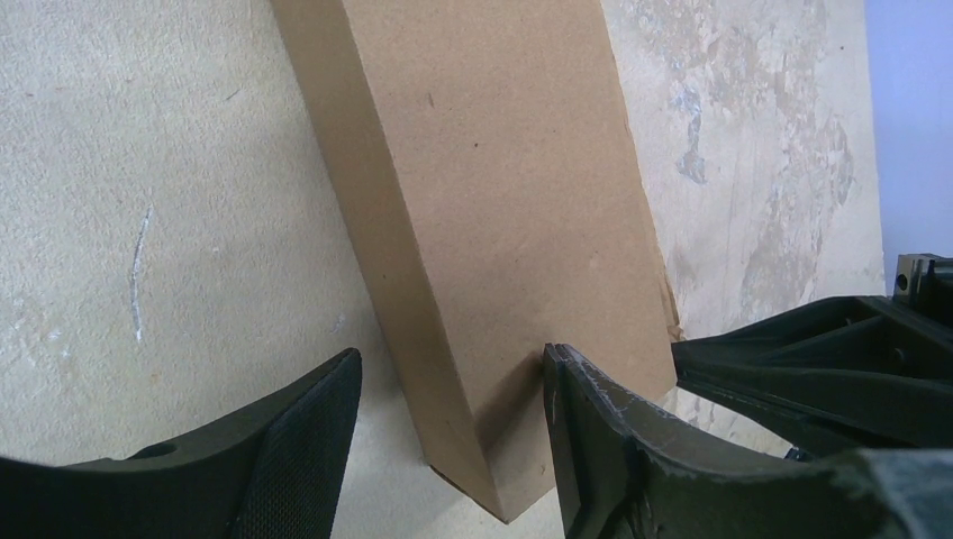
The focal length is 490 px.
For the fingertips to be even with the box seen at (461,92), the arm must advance 4.3 centimeters.
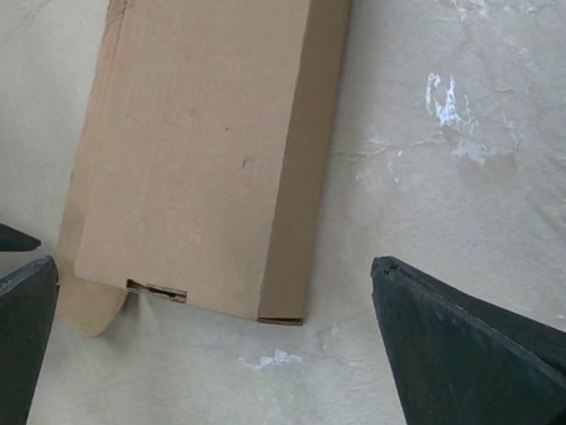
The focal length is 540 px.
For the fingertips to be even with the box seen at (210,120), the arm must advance 9.3 centimeters.
